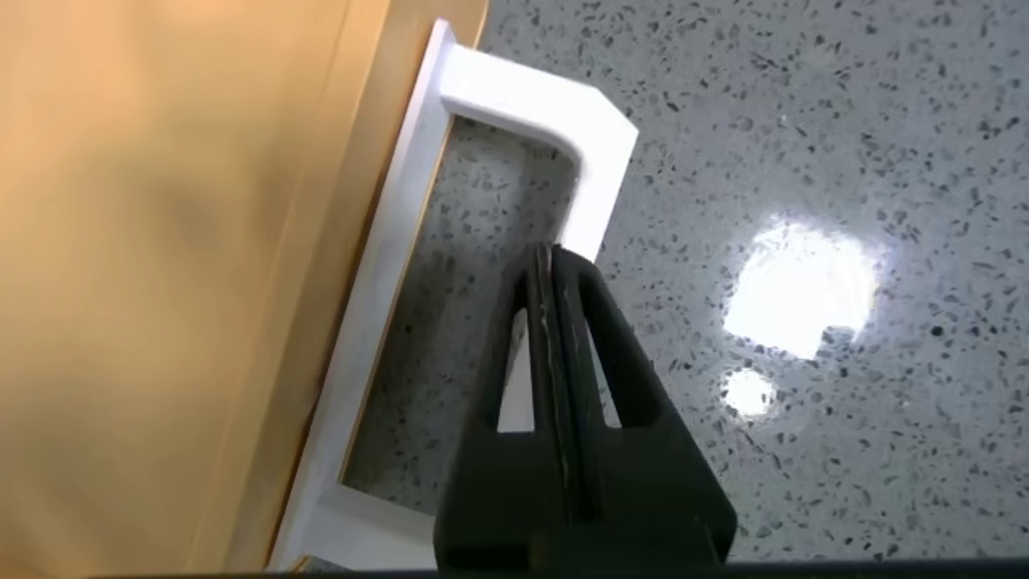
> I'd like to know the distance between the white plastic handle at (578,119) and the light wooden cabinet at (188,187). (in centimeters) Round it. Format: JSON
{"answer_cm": 9}
